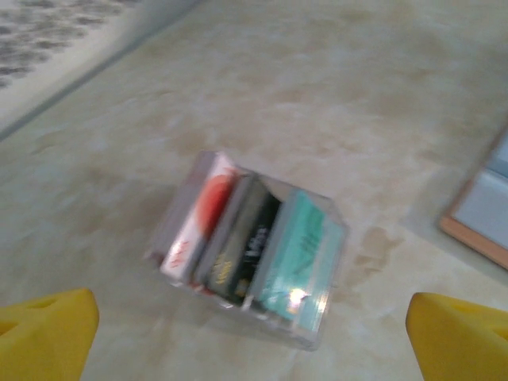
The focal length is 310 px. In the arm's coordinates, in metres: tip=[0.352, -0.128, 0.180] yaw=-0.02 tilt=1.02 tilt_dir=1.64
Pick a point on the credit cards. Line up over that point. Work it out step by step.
Credit cards: pixel (248, 238)
Where the gripper would land: (282, 354)
Error right in the image ≈ -0.017 m
Error up in the image ≈ 0.073 m
Image right, in the arm's axes = (cos(yaw), sin(yaw)) = (cos(-0.02), sin(-0.02)) = (1.000, -0.020)
Image up, in the arm's axes = (-sin(yaw), cos(yaw)) = (0.020, 1.000)
Move = error right · image right + error up · image up = -0.017 · (1.000, -0.020) + 0.073 · (0.020, 1.000) = (-0.016, 0.073) m
New position = tip + move = (0.352, -0.128) + (-0.016, 0.073) = (0.336, -0.055) m
Length of the move = √((-0.016)² + 0.073²) = 0.075 m
Lined up already (within 0.02 m)? 0.075 ≥ 0.02, so no
